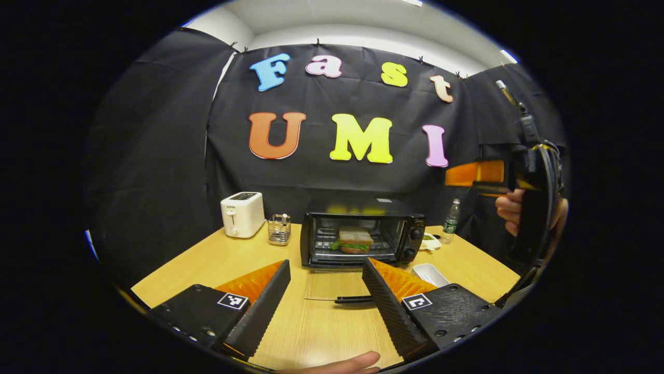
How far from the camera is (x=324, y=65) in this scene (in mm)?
729

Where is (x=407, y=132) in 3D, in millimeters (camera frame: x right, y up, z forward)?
(437, 372, 807)

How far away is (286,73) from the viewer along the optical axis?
719 millimetres

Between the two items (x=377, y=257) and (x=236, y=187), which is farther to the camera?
(x=236, y=187)

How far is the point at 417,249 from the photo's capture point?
1.308ft

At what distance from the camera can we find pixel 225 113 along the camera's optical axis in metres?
0.682

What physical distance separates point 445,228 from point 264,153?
0.914m

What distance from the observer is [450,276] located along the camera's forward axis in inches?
13.02

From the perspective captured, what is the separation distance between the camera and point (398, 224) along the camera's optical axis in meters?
0.436

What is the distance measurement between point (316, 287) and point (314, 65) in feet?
3.907

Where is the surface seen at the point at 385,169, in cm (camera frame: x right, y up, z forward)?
(28.9, 12.7, 82.5)

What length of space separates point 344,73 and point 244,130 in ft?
2.250

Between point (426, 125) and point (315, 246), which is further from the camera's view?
point (426, 125)

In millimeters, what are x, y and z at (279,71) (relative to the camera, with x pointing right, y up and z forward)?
(-300, 805, 708)

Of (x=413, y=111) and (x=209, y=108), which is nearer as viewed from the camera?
(x=209, y=108)

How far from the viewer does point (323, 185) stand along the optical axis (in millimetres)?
819

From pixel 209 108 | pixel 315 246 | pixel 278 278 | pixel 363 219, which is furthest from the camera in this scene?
pixel 209 108

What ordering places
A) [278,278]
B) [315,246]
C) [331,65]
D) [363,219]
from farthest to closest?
[331,65]
[315,246]
[363,219]
[278,278]

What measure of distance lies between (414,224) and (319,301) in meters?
0.316

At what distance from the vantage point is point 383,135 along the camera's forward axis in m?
0.814

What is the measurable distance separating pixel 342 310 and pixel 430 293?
296 millimetres

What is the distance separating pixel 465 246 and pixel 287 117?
1.101 m

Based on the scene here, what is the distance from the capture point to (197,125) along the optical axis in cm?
57.4
